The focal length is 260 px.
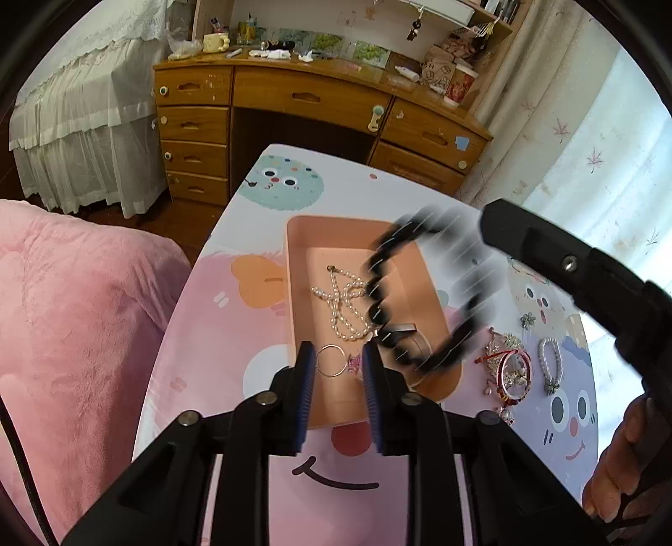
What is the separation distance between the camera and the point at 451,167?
0.755m

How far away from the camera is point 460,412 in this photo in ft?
0.686

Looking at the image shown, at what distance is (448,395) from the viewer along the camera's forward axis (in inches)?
6.53

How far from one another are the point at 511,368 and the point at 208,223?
45.83 inches

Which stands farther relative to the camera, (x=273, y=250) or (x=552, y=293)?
(x=552, y=293)

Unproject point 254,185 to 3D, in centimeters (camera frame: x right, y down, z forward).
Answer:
(-10.3, -12.8, 30.4)

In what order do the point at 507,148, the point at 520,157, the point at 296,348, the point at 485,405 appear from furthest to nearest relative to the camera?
1. the point at 507,148
2. the point at 520,157
3. the point at 485,405
4. the point at 296,348

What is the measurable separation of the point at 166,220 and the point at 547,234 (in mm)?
1298

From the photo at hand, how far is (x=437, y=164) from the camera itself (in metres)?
0.756

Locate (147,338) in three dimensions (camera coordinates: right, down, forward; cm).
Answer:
(-33.3, 9.5, 36.4)

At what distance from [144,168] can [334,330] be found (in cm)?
116.1

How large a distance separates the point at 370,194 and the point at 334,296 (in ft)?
0.595

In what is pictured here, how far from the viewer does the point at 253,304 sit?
22.3 centimetres

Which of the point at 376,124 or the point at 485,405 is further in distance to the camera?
the point at 376,124

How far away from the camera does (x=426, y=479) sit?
0.144 ft

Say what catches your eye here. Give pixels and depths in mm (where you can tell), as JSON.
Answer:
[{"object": "pink bed", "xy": [76, 303]}, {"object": "wooden desk", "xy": [315, 97], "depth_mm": 624}, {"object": "black bead bracelet", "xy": [424, 294]}, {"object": "pearl bracelet", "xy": [550, 366]}, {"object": "pink charm", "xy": [355, 364]}, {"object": "peach tray", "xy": [294, 273]}]

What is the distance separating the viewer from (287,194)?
0.308 m

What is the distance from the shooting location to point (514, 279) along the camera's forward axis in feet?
1.115
